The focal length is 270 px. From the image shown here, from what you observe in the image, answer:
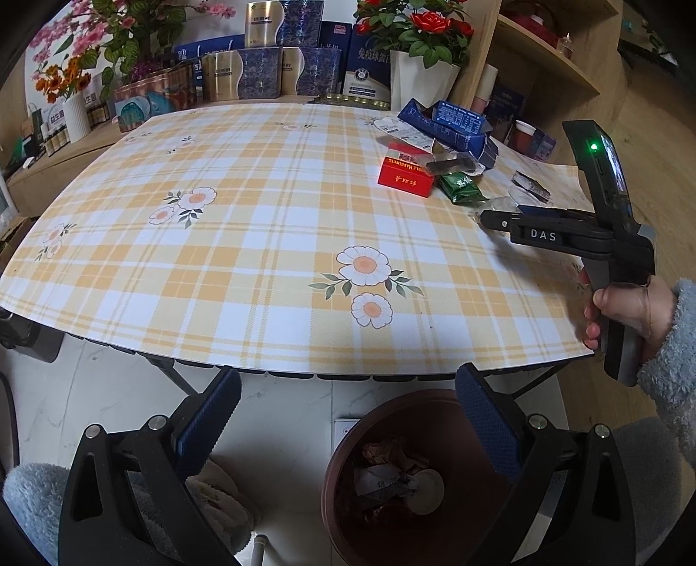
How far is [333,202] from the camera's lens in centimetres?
23.5

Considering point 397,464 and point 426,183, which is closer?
point 426,183

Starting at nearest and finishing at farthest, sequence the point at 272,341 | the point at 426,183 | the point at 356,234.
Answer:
the point at 272,341, the point at 356,234, the point at 426,183

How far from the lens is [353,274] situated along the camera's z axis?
0.18 meters

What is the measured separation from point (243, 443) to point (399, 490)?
1.175 feet

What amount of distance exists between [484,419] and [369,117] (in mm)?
536

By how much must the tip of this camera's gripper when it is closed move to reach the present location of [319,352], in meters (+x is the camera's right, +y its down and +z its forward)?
(-0.014, 0.000, 0.015)

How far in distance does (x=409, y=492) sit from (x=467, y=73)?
872mm

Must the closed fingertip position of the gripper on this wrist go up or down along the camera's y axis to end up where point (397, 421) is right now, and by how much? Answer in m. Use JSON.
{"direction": "down", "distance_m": 0.142}

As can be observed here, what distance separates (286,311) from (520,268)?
219 millimetres

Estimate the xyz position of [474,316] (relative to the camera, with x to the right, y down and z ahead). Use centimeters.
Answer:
(9.3, 1.9, 17.8)

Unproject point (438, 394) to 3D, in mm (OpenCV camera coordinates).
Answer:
(114, 129, 299)

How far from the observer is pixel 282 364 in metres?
0.14

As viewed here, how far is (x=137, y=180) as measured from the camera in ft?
0.77

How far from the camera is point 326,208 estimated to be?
0.749 feet

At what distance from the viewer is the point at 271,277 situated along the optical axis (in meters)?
0.17

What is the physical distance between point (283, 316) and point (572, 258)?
0.36 meters

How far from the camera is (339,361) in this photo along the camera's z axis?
144 millimetres

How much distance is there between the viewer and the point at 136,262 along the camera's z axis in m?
0.16

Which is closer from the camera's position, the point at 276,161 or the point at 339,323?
the point at 339,323

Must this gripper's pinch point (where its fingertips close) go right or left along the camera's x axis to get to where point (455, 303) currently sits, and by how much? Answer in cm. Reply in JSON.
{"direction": "right", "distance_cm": 7.9}

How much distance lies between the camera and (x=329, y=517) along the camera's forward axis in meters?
0.19

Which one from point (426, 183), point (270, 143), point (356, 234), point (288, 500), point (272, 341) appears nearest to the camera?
point (272, 341)

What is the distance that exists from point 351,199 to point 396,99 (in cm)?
50.4

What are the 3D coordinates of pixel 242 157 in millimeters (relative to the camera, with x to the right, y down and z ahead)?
(-124, -159, 277)

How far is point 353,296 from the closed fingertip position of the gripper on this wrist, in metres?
0.05

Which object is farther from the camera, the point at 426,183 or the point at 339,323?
the point at 426,183
